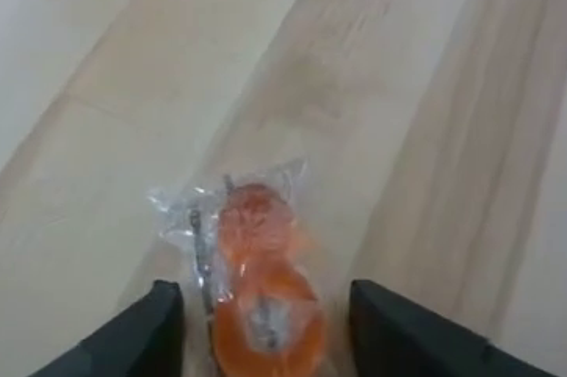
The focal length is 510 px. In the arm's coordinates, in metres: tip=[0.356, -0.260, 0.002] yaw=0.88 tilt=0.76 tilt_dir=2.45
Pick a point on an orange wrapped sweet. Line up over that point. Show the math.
Orange wrapped sweet: pixel (256, 324)
Spot straight below the gripper: (268, 301)
Gap right in the image ≈ -0.003 m
Gap up in the image ≈ -0.005 m
Image right, in the arm's axes = (cos(yaw), sin(yaw)) = (cos(0.88), sin(0.88)) = (0.637, 0.771)
Image up, in the arm's axes = (-sin(yaw), cos(yaw)) = (-0.771, 0.637)
Move = gap right × image right + gap up × image up = -0.003 × (0.637, 0.771) + (-0.005) × (-0.771, 0.637) = (0.002, -0.005) m
Target = tip + move = (0.356, -0.260) + (0.002, -0.005) = (0.358, -0.265) m
Length of the move = √(0.002² + (-0.005)²) = 0.005 m
Lined up already (within 0.02 m)? 0.005 < 0.02, so yes
